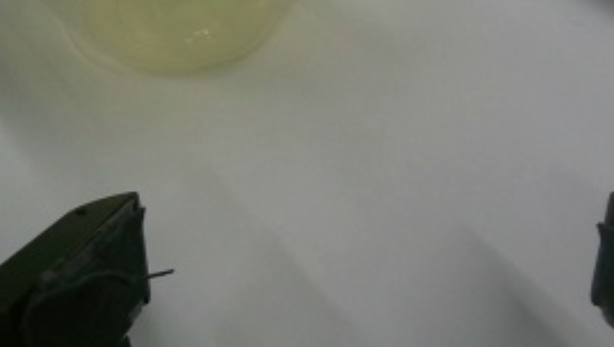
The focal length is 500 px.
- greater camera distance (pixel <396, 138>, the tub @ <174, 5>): the tub @ <174, 5>
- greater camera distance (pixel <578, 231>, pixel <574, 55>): pixel <574, 55>
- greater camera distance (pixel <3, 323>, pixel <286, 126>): pixel <286, 126>
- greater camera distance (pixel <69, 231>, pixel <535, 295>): pixel <535, 295>
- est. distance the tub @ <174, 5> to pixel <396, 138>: 8.9 centimetres
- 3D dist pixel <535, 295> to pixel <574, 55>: 7.8 centimetres
